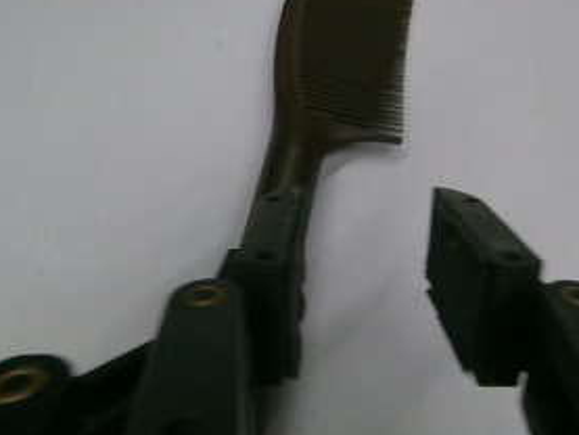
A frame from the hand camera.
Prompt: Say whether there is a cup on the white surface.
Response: No, there isn't.

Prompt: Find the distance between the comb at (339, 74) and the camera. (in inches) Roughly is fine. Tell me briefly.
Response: 7 in.

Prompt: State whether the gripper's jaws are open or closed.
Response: The gripper's jaws are open.

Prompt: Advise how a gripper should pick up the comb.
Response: Grip the handle, avoiding the teeth.

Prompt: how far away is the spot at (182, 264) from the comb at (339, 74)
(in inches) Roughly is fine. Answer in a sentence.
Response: They're about 4 in apart.

